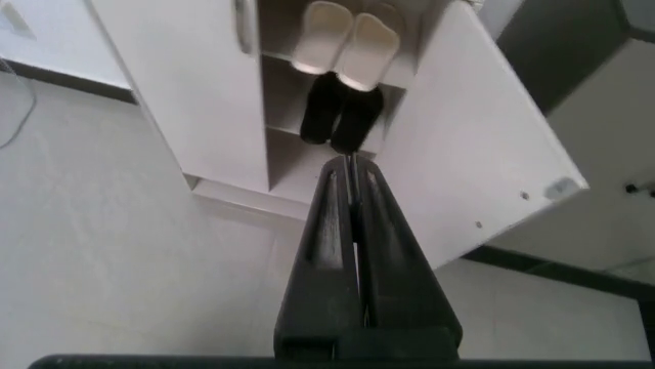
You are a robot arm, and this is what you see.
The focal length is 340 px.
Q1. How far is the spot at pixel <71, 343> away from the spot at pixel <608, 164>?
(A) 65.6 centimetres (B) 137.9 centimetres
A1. B

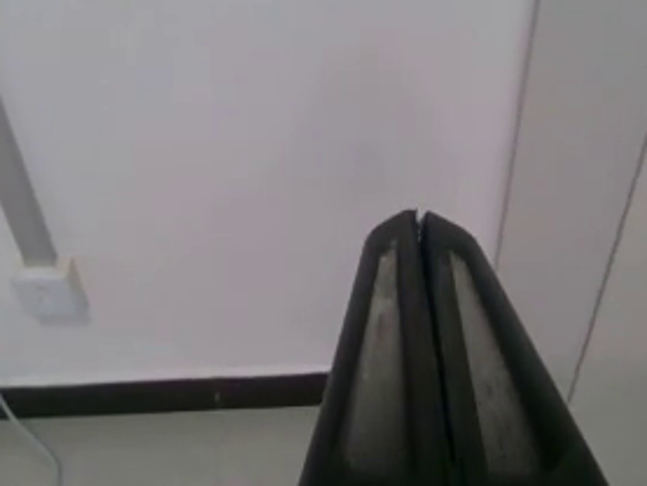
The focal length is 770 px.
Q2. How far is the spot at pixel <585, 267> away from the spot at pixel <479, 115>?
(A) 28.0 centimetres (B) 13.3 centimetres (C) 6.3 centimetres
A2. A

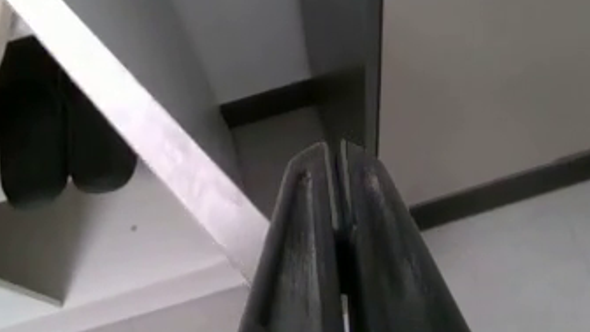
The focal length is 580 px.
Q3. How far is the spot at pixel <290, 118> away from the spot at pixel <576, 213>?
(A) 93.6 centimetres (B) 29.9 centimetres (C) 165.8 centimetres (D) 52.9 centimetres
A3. D

